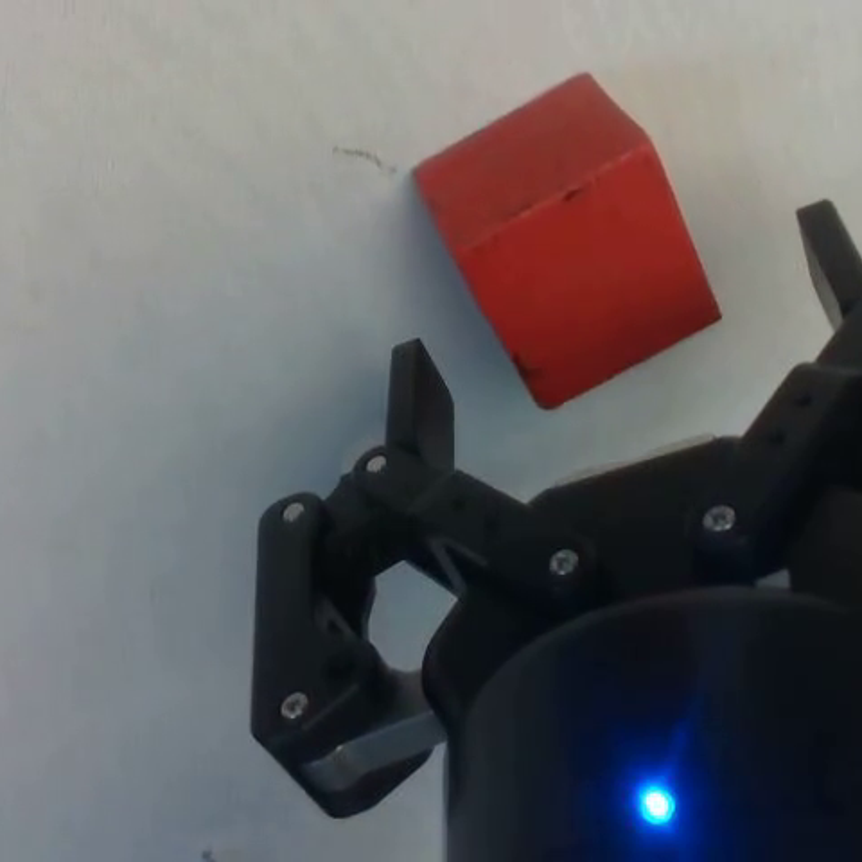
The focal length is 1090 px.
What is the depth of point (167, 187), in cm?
25.7
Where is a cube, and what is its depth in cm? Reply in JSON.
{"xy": [562, 239], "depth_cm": 23.3}
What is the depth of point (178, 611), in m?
0.330
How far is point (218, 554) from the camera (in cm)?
32.1
